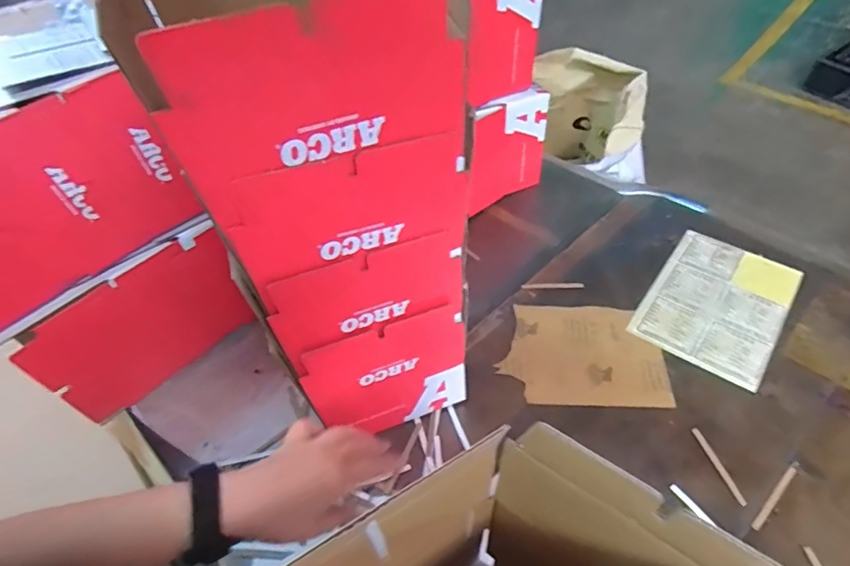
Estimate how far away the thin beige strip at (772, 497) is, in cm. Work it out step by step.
Edges: (797, 463), (753, 530)
Physical size ≈ 9.1 cm
Size in the image = √((797 - 753)² + (530 - 463)²) = 80 px
Focal length ≈ 490 px
Depth = focal length · physical size / size in the image = 490 · 9.1 / 80 = 55.7 cm
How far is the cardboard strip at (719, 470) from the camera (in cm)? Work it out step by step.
Edges: (693, 427), (745, 506)
Physical size ≈ 11.2 cm
Size in the image = √((745 - 693)² + (506 - 427)²) = 95 px
Depth = focal length · physical size / size in the image = 490 · 11.2 / 95 = 57.8 cm
